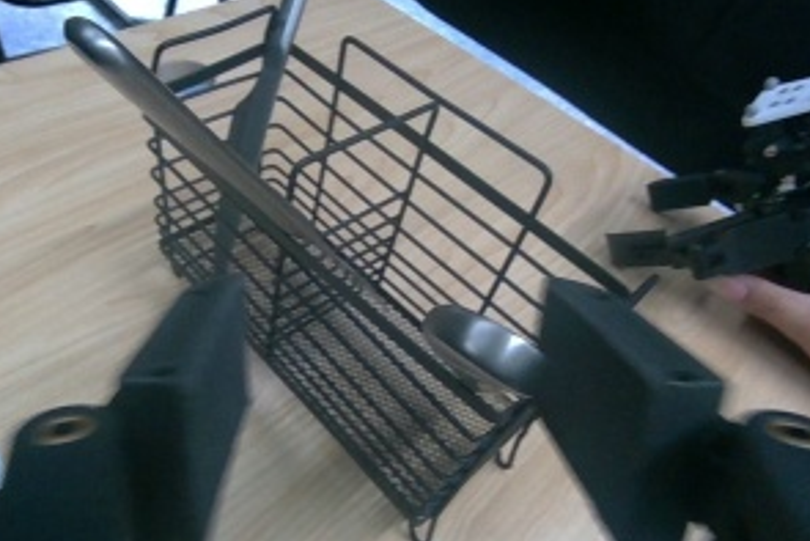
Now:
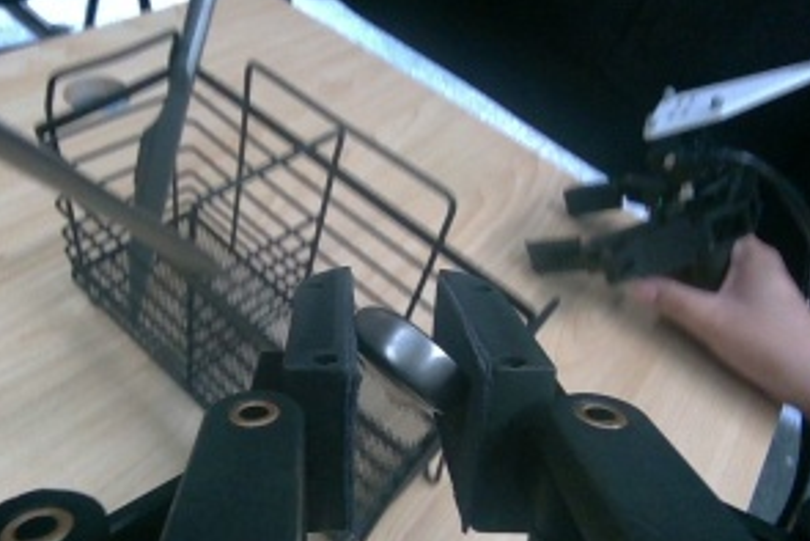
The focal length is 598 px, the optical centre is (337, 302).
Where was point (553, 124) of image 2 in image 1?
[629, 125]
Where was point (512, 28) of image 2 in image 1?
[590, 25]
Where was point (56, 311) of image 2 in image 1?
[141, 280]
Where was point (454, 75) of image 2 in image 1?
[527, 72]
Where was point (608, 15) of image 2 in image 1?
[695, 10]
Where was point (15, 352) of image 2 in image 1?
[103, 316]
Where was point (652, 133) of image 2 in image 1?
[752, 120]
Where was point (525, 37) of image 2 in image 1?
[604, 33]
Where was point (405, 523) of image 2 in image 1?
[474, 505]
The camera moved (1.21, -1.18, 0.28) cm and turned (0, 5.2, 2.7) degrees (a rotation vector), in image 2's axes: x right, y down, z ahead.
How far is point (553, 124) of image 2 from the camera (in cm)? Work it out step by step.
In image 1: (629, 125)
Lens distortion: small
Without the rotation = (629, 125) rotated by (0, -5.2, -2.7) degrees = (556, 120)
Shift in y = 120 - 124 = -4 px, too small to triangulate
Depth by eye ~ 132.1 cm
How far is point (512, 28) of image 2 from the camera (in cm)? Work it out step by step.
In image 1: (590, 25)
Lens distortion: small
Without the rotation = (590, 25) rotated by (0, -5.2, -2.7) degrees = (516, 24)
Shift in x = 516 - 512 = 4 px, too small to triangulate
Depth by eye ~ 127.7 cm
